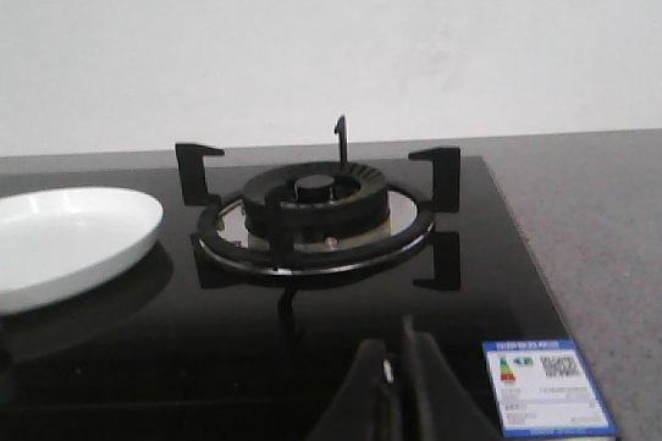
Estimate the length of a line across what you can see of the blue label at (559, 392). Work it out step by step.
Physical size ~ 4.7 cm
Edges: (494, 394), (600, 391)
Size in pixels = sqrt((600 - 494)**2 + (394 - 391)**2) = 106 px
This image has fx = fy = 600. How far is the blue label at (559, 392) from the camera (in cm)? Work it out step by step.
Distance from the camera = focal length * physical size / size in pixels = 600 * 4.7 / 106 = 26.6 cm
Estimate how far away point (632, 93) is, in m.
0.71
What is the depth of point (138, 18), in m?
0.67
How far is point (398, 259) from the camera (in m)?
0.40
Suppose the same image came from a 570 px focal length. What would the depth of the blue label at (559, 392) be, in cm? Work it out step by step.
Distance from the camera = focal length * physical size / size in pixels = 570 * 4.7 / 106 = 25.3 cm
